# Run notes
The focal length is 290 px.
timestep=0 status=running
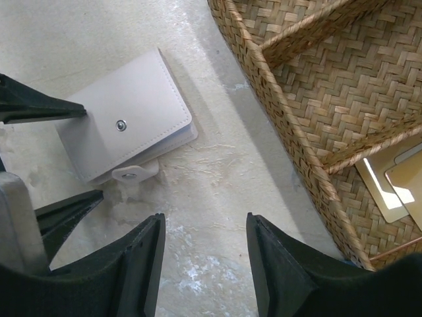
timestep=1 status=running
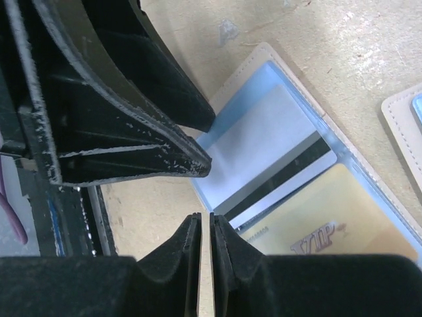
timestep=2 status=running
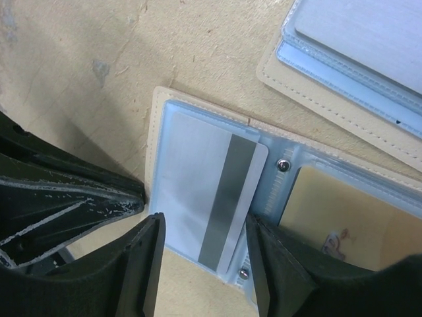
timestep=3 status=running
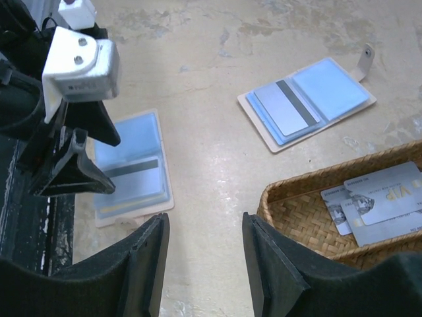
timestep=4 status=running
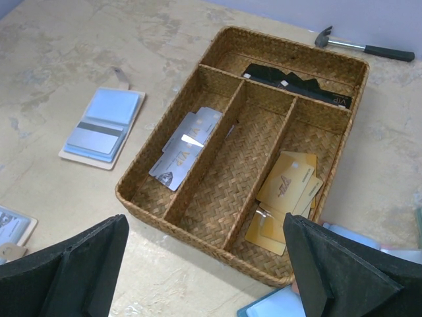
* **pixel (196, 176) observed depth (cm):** 41
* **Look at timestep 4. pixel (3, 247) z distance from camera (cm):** 41
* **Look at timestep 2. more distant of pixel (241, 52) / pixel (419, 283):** pixel (241, 52)
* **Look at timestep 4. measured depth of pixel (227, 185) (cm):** 43
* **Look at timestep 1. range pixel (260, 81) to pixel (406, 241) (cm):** 12
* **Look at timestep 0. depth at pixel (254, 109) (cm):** 23
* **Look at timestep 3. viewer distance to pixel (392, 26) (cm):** 45
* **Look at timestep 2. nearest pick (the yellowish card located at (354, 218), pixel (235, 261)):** yellowish card located at (354, 218)
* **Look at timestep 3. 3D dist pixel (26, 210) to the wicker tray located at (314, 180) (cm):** 37
